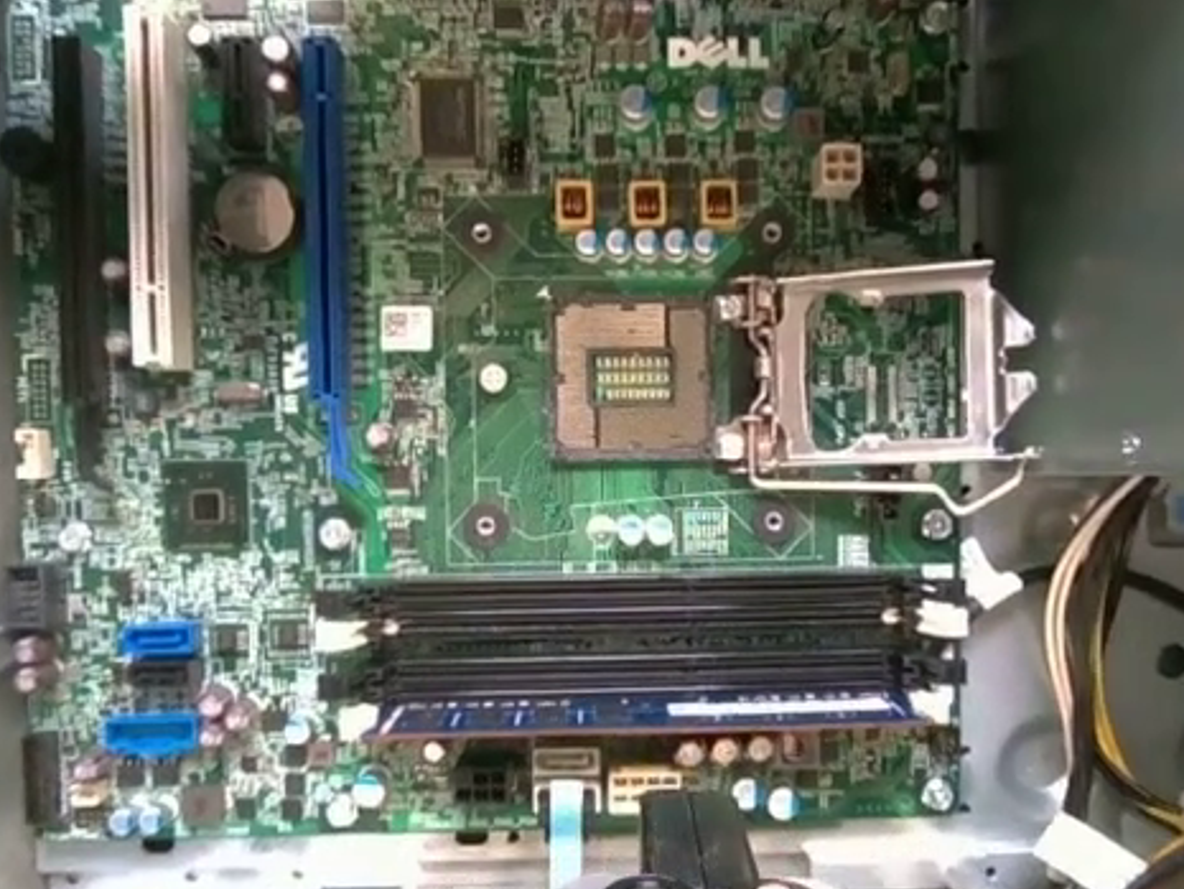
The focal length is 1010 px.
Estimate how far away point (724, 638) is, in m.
0.261
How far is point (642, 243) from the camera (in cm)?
25.4
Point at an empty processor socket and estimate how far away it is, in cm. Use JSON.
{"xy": [640, 380], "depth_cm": 26.1}
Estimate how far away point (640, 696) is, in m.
0.259
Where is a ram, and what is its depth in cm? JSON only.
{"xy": [642, 709], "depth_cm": 25.0}
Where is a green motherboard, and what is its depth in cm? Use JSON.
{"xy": [467, 271], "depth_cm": 26.0}
